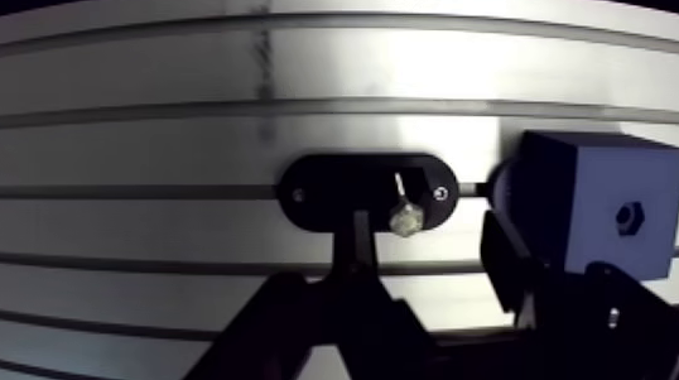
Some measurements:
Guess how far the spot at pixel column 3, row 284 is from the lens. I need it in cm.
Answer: approximately 30.1cm
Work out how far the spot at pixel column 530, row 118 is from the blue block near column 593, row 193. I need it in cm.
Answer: approximately 7.8cm
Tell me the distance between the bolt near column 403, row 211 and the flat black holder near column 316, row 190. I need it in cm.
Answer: approximately 5.9cm
